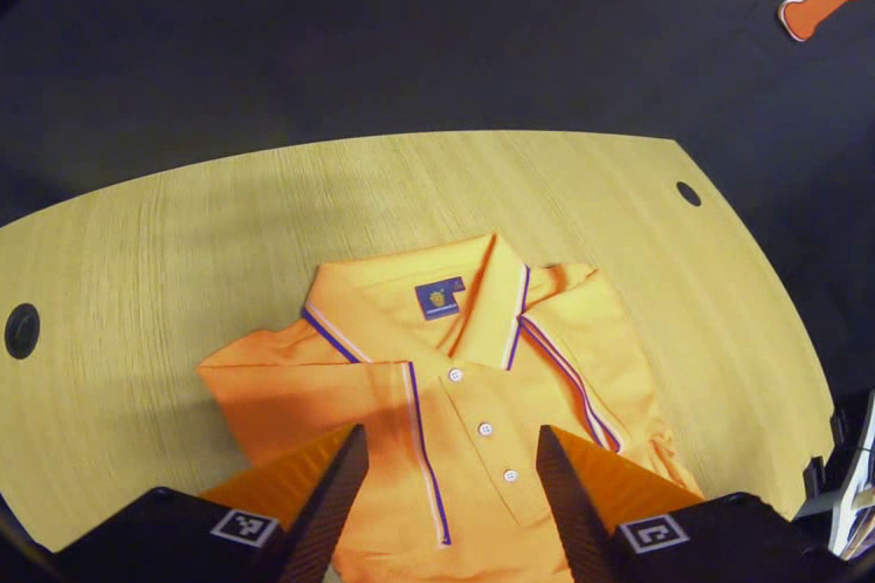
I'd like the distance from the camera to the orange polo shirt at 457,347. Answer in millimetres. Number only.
277
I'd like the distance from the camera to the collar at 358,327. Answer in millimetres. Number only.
262
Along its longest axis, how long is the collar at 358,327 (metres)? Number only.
0.176
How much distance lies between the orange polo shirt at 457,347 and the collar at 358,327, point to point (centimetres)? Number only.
7.6
